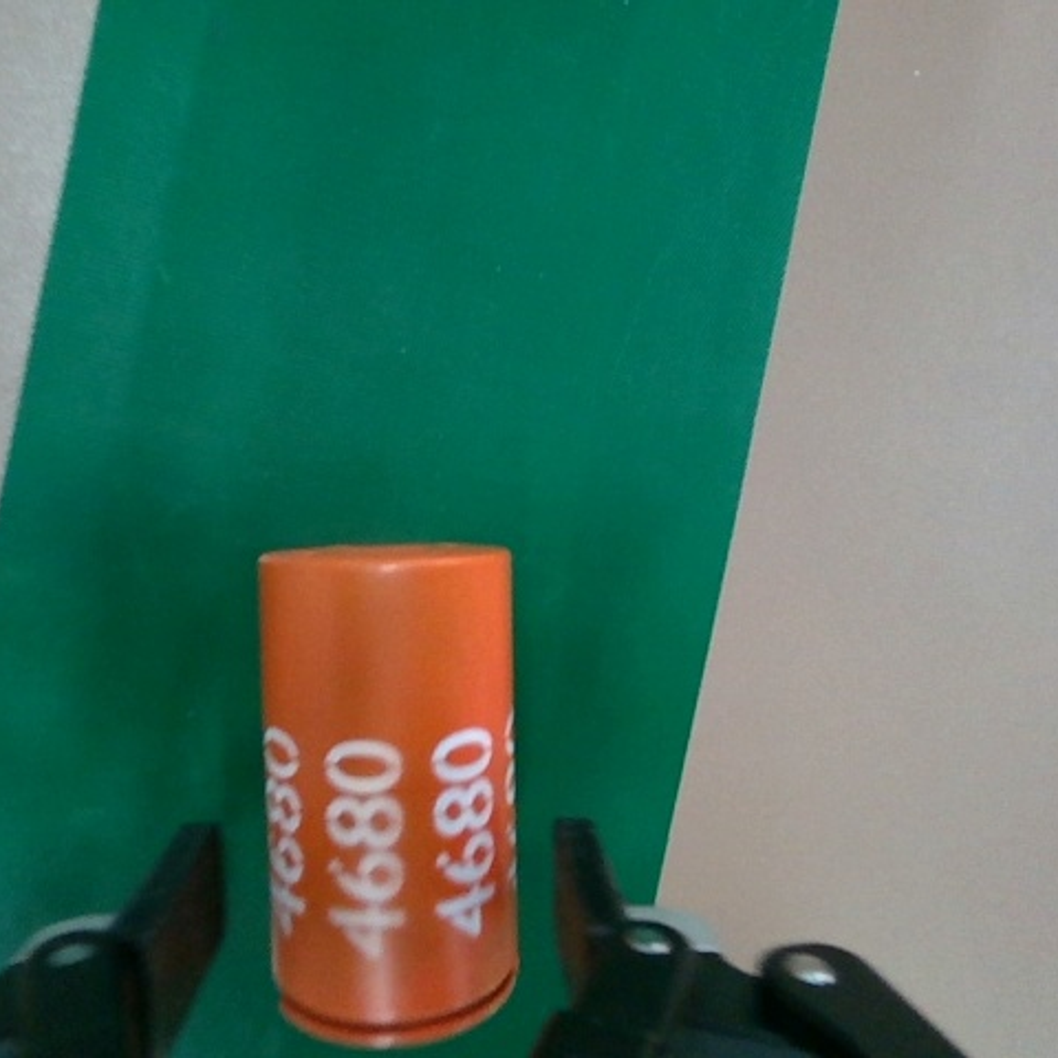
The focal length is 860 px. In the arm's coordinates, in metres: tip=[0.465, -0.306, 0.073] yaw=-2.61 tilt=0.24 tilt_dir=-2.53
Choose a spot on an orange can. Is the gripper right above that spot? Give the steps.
Orange can: pixel (391, 796)
Where the gripper would land: (389, 861)
Gap right in the image ≈ -0.005 m
Gap up in the image ≈ 0.026 m
Image right, in the arm's axes = (cos(yaw), sin(yaw)) = (cos(-2.61), sin(-2.61)) = (-0.862, -0.507)
Image up, in the arm's axes = (-sin(yaw), cos(yaw)) = (0.507, -0.862)
Move = gap right × image right + gap up × image up = -0.005 × (-0.862, -0.507) + 0.026 × (0.507, -0.862) = (0.017, -0.020) m
Goal = tip + move = (0.465, -0.306) + (0.017, -0.020) = (0.482, -0.326) m
Length of the move = √(0.017² + (-0.020)²) = 0.026 m
Lined up (within 0.02 m)? 0.026 ≥ 0.02, so no
